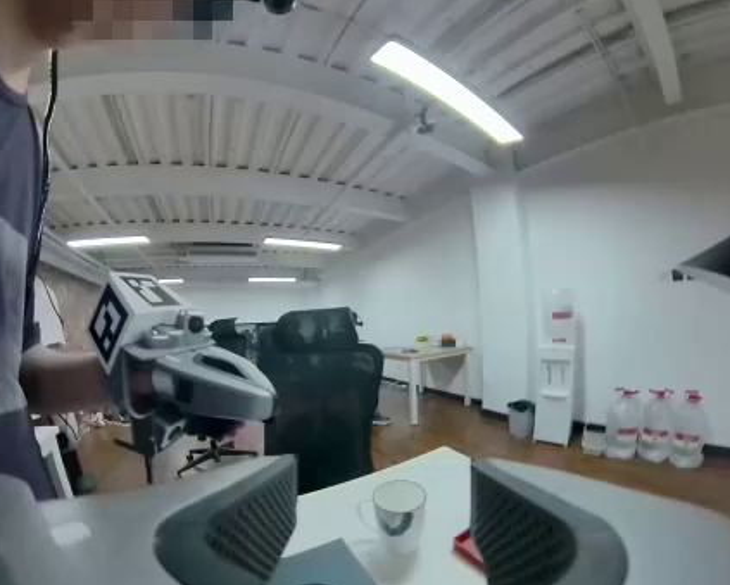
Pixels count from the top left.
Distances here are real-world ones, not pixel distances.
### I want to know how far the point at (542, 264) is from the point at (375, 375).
About 7.2 ft

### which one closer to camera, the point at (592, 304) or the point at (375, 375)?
The point at (375, 375)

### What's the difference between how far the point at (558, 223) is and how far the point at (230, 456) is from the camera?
About 1.2 ft

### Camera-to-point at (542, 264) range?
About 7.3 ft

